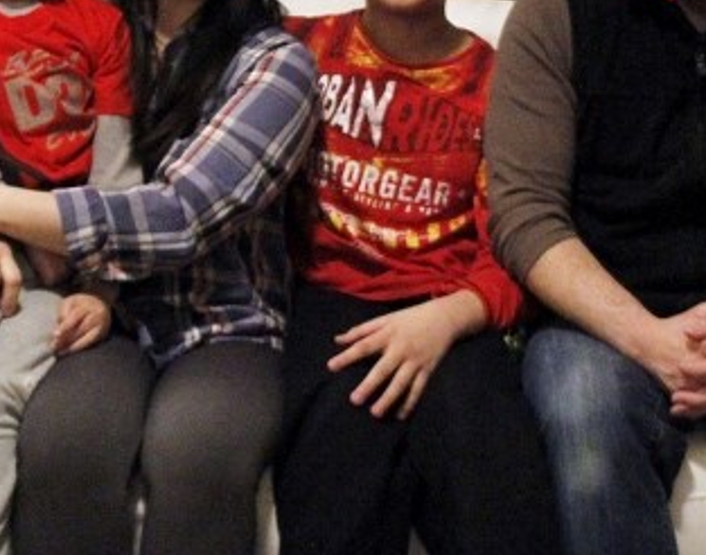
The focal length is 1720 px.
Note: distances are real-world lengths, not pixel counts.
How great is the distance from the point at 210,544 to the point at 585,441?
364mm

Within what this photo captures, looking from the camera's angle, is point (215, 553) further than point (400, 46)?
No

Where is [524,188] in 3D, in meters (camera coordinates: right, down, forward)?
(0.18, -0.09, 1.81)

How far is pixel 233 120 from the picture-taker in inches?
70.3

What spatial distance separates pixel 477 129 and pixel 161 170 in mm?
365

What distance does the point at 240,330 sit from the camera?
1.83 meters

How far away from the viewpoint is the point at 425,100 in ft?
6.31

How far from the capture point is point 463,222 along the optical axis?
1.92 metres

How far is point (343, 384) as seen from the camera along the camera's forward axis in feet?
5.54

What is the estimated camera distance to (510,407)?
1680 mm

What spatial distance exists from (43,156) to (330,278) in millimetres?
335

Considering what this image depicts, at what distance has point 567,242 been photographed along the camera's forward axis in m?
1.79

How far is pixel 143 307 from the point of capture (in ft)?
6.01

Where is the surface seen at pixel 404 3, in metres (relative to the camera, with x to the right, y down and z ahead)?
(0.06, -0.30, 1.90)

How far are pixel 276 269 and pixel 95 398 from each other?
301mm

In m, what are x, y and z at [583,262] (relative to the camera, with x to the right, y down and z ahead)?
(0.24, -0.02, 1.78)

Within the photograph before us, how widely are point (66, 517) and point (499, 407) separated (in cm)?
42

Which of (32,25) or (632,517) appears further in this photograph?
(32,25)

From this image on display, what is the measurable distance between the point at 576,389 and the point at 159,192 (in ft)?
1.52

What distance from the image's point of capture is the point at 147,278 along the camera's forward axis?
1825 millimetres
